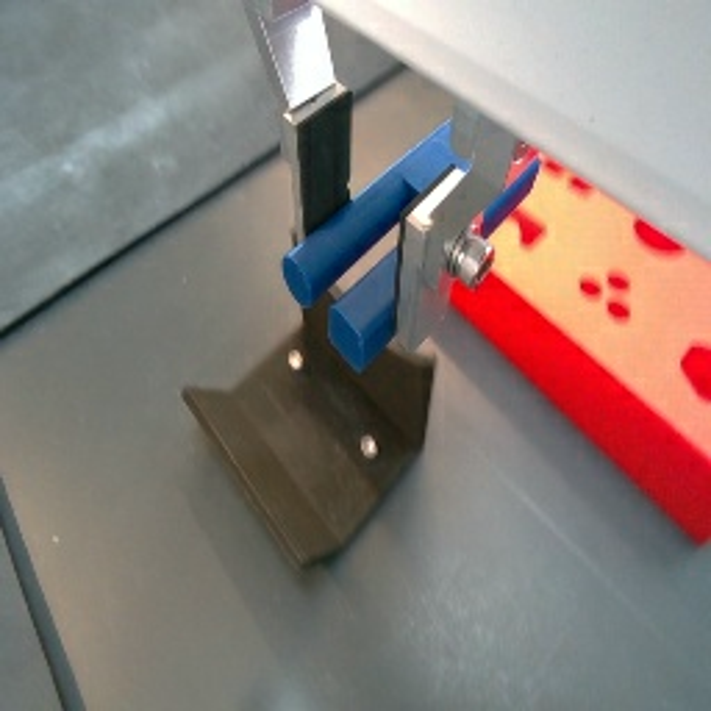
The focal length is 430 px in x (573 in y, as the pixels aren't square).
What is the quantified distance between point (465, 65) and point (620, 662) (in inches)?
10.05

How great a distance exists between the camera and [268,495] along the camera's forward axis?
0.248 meters

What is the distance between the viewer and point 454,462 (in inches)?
11.32

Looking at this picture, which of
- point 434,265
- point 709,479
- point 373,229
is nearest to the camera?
point 434,265

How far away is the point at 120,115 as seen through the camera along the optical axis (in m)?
0.394

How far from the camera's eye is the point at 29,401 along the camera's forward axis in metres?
0.324

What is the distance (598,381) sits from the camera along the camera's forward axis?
0.266 m

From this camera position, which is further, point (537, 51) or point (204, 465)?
point (204, 465)

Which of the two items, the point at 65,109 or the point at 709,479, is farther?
the point at 65,109

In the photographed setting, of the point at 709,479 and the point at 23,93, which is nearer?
the point at 709,479

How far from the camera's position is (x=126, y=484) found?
289 mm

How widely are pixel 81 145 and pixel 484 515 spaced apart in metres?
0.401

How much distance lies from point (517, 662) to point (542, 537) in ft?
0.190

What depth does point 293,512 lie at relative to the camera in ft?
0.824

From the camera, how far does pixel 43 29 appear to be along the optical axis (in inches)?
14.61

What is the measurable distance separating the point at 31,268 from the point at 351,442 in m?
0.294

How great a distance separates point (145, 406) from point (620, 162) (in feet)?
1.054

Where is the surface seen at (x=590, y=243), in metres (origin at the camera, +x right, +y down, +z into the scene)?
(0.175, -0.061, 0.310)

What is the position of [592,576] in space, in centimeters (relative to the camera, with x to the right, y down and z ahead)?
(14.3, 9.6, 25.0)

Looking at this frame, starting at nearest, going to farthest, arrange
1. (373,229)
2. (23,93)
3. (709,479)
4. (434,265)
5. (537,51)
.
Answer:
(537,51) → (434,265) → (373,229) → (709,479) → (23,93)

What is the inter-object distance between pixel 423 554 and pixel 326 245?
17.3cm

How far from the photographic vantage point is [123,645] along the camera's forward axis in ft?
0.795

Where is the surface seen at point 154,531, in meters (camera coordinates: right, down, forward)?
(-0.122, 0.084, 0.273)
